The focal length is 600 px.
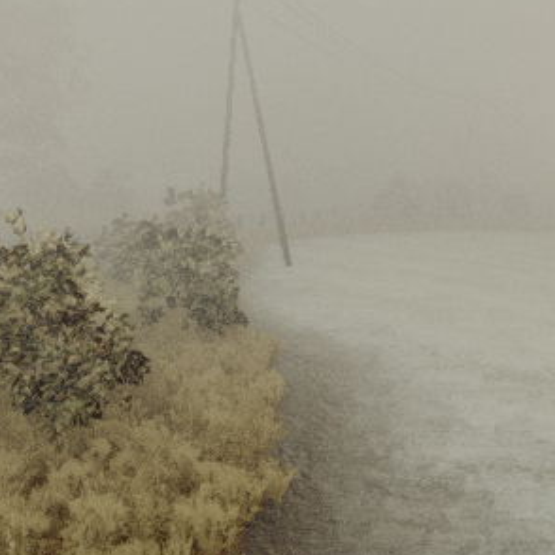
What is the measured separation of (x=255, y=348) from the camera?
41.3 ft

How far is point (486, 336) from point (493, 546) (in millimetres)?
9124

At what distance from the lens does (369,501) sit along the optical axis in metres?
7.59

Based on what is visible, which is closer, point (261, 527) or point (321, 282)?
point (261, 527)

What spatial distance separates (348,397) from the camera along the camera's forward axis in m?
10.8

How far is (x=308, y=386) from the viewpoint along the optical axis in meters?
11.3

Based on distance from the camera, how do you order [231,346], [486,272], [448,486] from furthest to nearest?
[486,272]
[231,346]
[448,486]

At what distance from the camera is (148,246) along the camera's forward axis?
45.1 feet

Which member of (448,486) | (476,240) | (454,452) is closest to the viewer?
(448,486)

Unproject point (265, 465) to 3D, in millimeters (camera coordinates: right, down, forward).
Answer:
(-108, 2303, 8107)

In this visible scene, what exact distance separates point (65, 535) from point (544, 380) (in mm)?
9273

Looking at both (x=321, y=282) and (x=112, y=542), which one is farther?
(x=321, y=282)

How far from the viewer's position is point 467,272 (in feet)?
83.7

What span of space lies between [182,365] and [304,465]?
143 inches

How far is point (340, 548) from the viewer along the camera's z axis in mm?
6690

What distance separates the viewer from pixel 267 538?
22.4 ft

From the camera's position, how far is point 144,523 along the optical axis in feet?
20.9

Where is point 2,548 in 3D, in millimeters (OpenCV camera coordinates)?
(-2517, 2455, 6328)

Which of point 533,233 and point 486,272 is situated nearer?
point 486,272
